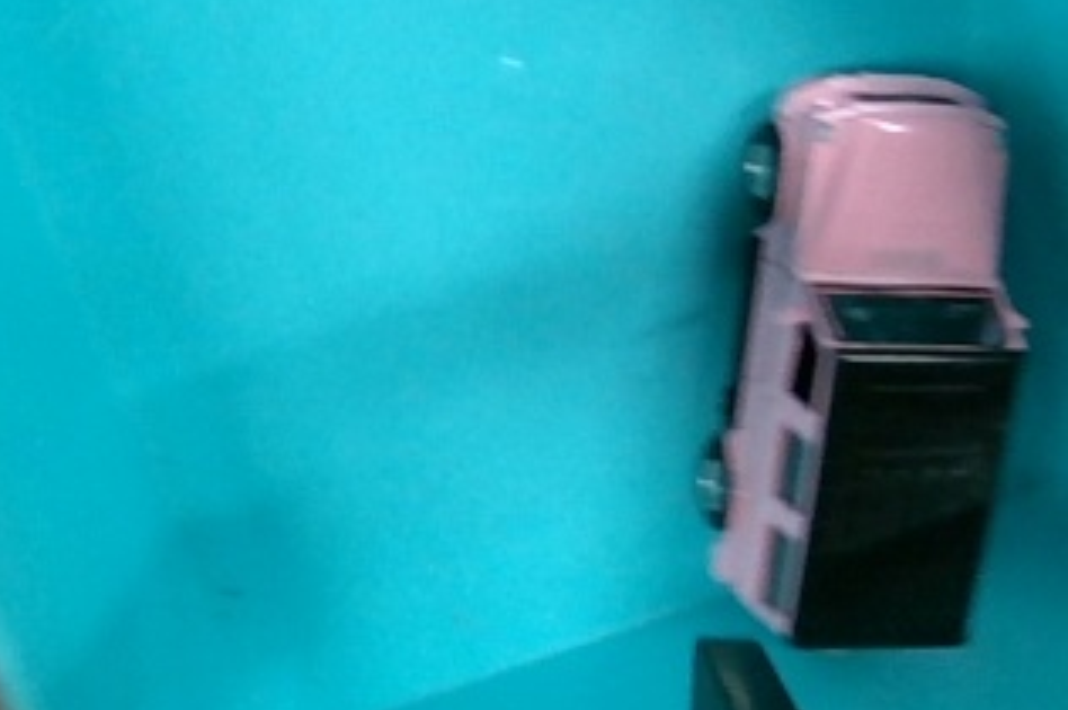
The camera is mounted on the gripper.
**Can I get the width of the pink jeep toy? Tell me briefly.**
My estimate is 2.2 inches.

**Please, the length of the pink jeep toy? Tell me briefly.**
Looks like 4.6 inches.

**What's the z-distance of the pink jeep toy from the camera? Tell me briefly.**
The depth is 9.6 inches.

